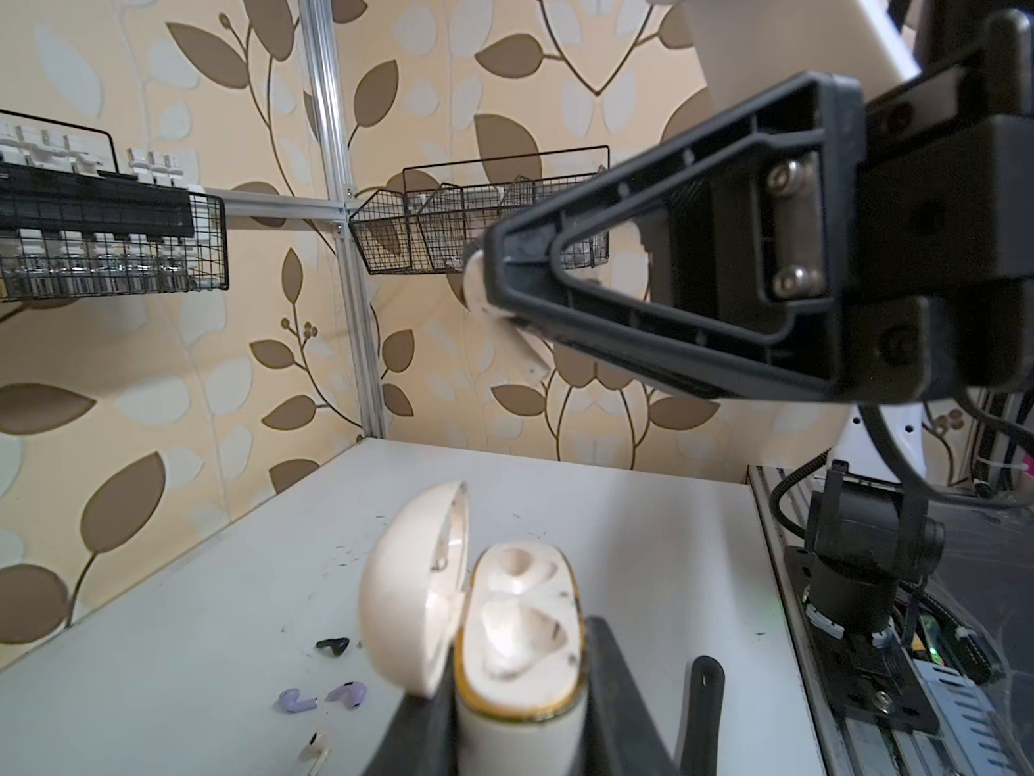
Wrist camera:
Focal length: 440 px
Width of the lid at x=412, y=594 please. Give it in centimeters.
Approx. 1.7 centimeters
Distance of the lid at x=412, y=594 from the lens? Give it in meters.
Approx. 0.067 meters
